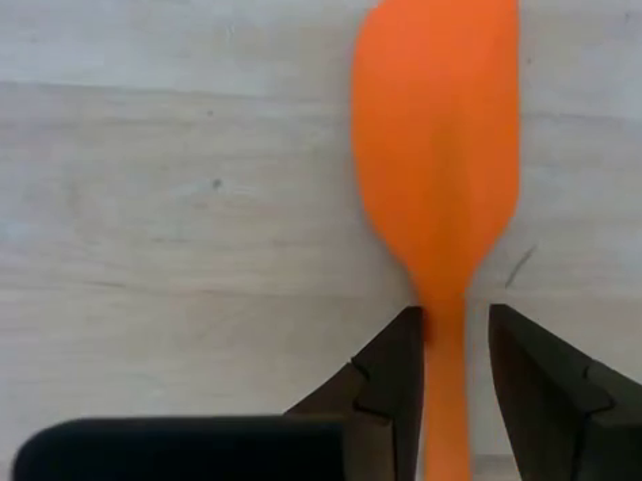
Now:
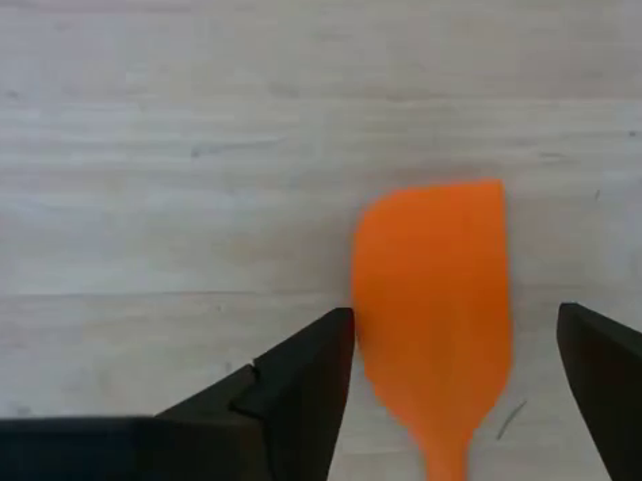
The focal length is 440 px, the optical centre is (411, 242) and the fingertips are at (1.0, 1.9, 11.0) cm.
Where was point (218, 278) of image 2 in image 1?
[212, 79]
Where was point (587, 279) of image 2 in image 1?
[602, 112]
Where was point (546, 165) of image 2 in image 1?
out of view
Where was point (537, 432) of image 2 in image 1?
[548, 281]
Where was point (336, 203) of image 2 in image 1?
[342, 2]
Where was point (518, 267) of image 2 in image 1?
[529, 94]
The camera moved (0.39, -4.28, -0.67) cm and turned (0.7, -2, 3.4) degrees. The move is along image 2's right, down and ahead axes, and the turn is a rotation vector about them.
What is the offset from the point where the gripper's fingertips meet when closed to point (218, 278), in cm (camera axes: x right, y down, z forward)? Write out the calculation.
Same point in image 1: (212, 79)
Lens distortion: small
With the camera's turn undone = (212, 79) rotated by (-0.7, 2, -3.4) degrees = (222, 99)
Parallax in y = 99 − 278 = -179 px
Pixels from centre = 99 − 242 = -143 px
Depth = (focal length × move down − pixels from centre × move ahead) / parallax = (440 × (-4.28) − (-143) × (-0.67)) / (-179) = (-1883.2 − 95.81) / (-179) = -1979.01 / (-179) = 11.1 cm
Right of the camera = (x − centre x) × depth / focal length = (218 − 411) × 11.1 / 440 = -4.9 cm
Down from the camera = (y − centre y) × depth / focal length = (278 − 242) × 11.1 / 440 = 0.9 cm
Offset = (right, down, depth) − fingertips = (-4.9, 0.9, 11.1) − (1.0, 1.9, 11.0) = (-5.9, -1.0, 0.1) cm
Between the fingers? no
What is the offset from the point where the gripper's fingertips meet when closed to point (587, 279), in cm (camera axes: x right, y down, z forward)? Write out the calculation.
Same point in image 1: (602, 112)
Lens distortion: small
With the camera's turn undone = (602, 112) rotated by (-0.7, 2, -3.4) degrees = (612, 104)
Parallax in y = 104 − 279 = -175 px
Pixels from centre = 104 − 242 = -138 px
Depth = (focal length × move down − pixels from centre × move ahead) / parallax = (440 × (-4.28) − (-138) × (-0.67)) / (-175) = (-1883.2 − 92.46) / (-175) = -1975.66 / (-175) = 11.3 cm
Right of the camera = (x − centre x) × depth / focal length = (587 − 411) × 11.3 / 440 = 4.5 cm
Down from the camera = (y − centre y) × depth / focal length = (279 − 242) × 11.3 / 440 = 1.0 cm
Offset = (right, down, depth) − fingertips = (4.5, 1.0, 11.3) − (1.0, 1.9, 11.0) = (3.5, -0.9, 0.3) cm
Between the fingers? maybe
